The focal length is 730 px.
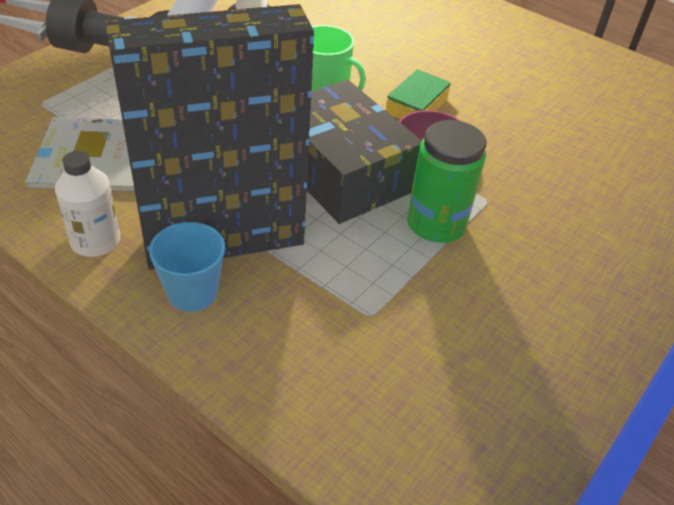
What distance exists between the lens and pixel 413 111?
1.115 meters

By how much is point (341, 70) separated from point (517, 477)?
660mm

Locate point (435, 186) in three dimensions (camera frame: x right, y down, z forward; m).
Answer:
(0.119, -0.079, 0.884)

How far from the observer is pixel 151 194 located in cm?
80.5

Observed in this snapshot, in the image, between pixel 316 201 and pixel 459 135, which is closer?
pixel 459 135

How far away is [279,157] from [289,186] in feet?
0.155

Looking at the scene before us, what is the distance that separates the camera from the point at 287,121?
78.7cm

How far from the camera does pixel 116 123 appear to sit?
106.9 cm

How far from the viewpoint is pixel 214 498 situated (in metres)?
1.468

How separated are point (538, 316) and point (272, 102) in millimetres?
404

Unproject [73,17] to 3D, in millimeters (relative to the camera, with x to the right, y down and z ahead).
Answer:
(-371, -332, 1021)

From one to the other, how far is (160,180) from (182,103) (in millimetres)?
101

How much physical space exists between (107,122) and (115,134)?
1.30 inches

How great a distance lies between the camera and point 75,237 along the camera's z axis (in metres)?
0.878

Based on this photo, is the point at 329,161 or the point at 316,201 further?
the point at 316,201

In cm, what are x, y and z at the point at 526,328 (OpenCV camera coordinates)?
(22.3, 8.9, 86.6)

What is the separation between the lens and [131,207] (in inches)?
37.94

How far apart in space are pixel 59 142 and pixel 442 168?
549mm

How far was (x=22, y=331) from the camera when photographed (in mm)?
1722

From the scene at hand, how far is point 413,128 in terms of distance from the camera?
3.600ft
